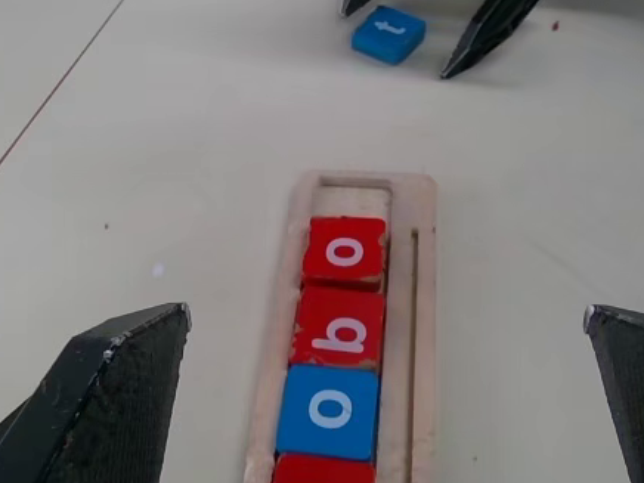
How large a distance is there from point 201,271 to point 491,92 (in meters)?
0.171

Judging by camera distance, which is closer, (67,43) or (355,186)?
(355,186)

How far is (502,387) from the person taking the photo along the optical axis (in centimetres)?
19.9

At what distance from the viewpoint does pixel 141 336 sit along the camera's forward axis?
8.2 centimetres

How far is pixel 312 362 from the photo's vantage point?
0.198 metres

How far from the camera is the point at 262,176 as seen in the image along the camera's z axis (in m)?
0.267

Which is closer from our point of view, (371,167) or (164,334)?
(164,334)

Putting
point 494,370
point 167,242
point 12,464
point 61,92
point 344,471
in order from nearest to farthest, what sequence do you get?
point 12,464 < point 344,471 < point 494,370 < point 167,242 < point 61,92

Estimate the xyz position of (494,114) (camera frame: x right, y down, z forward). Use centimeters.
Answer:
(8.4, -6.2, 28.6)

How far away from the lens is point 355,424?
0.184 meters

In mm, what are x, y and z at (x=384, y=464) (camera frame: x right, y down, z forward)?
(20, 71, 180)

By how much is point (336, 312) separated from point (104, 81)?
19.2 centimetres

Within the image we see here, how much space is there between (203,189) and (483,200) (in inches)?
4.86

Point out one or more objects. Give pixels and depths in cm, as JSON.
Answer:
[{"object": "wooden tray", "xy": [412, 371], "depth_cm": 20.1}]

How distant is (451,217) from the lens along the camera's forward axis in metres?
0.248

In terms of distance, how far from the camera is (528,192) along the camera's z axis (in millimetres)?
255

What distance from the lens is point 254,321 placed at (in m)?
0.220

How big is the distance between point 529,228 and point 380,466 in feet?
0.395
